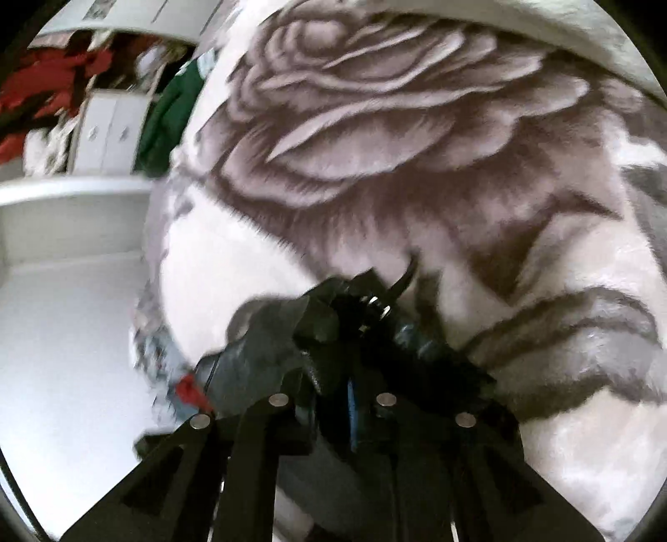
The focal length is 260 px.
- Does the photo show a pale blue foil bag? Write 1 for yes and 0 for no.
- 0
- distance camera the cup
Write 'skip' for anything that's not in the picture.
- skip
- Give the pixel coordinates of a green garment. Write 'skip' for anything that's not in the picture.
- column 171, row 113
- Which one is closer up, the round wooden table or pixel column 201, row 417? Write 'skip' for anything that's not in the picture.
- skip
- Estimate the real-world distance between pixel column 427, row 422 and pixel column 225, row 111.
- Close to 52.9 centimetres.
